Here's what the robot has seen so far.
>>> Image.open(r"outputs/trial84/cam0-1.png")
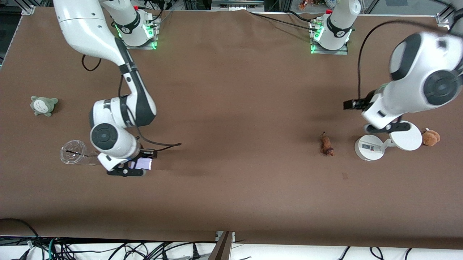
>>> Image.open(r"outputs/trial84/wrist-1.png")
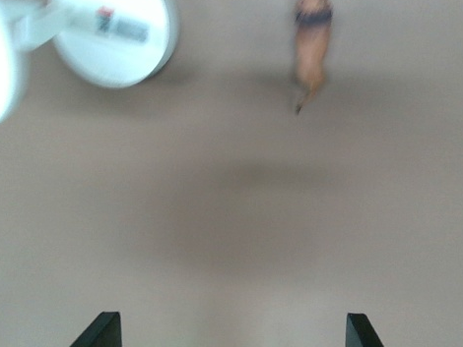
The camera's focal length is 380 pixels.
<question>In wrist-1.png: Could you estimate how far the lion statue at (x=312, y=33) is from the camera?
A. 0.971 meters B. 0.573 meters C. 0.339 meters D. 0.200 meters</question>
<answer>C.</answer>
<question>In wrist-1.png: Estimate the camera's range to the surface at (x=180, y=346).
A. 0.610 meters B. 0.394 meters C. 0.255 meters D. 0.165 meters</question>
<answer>A.</answer>
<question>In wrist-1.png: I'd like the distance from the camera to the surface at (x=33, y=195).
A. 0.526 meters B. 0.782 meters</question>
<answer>A.</answer>
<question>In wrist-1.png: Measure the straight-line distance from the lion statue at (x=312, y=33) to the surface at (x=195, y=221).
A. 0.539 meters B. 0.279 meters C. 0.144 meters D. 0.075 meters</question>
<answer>B.</answer>
